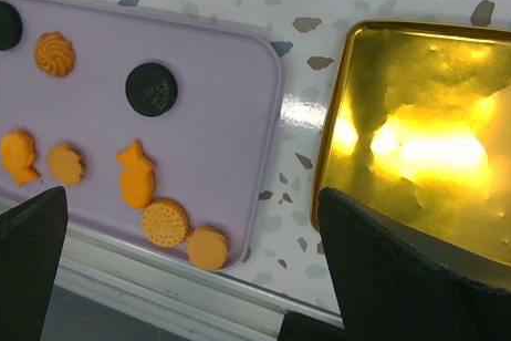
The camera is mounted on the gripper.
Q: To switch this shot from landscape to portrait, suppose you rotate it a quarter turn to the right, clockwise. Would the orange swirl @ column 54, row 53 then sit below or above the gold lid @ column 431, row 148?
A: above
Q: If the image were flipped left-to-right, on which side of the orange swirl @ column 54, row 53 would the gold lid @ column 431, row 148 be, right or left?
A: left
